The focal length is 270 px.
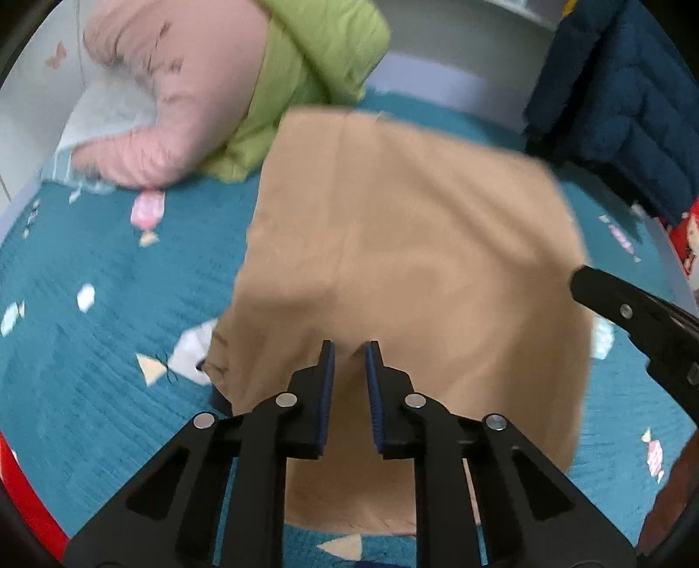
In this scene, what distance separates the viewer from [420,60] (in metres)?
0.545

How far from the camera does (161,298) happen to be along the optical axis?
0.800 ft

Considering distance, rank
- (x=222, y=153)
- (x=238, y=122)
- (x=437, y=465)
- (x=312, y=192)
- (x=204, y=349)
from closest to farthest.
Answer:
(x=437, y=465) < (x=312, y=192) < (x=204, y=349) < (x=238, y=122) < (x=222, y=153)

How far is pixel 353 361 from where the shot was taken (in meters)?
0.123

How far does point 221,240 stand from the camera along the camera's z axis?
293 millimetres

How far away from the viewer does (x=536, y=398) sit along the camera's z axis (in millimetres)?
117

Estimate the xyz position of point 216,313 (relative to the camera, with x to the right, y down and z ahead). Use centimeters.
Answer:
(-13.4, 3.2, 24.5)

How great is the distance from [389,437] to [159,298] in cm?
28.7

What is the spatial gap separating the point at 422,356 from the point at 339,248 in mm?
73

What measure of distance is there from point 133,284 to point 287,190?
0.803 ft

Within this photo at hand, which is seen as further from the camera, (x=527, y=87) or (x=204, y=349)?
(x=527, y=87)

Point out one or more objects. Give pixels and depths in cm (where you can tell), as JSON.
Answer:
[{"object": "tan garment", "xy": [414, 240], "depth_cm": 15.2}, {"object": "teal bedspread", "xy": [87, 349]}]

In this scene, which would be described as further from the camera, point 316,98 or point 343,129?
point 316,98

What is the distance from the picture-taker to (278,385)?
0.122 meters

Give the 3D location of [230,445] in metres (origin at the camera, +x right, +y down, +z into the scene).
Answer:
(-0.035, 0.048, 0.062)

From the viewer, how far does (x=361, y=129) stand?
17.7 centimetres

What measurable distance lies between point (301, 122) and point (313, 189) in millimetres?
68

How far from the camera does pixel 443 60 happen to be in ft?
1.718
